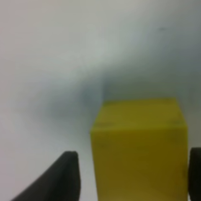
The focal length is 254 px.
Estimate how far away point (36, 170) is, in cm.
15.2
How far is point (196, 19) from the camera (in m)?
0.12
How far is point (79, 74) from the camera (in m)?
0.13
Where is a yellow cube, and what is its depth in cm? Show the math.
Position in the image: (139, 151)
Endpoints: (92, 149), (187, 149)
Span in the image = 187 - 92 = 95 px
Actual span ≈ 3.9 cm
Depth = focal length · actual span / span in the image = 254 · 3.9 / 95 = 10.4 cm
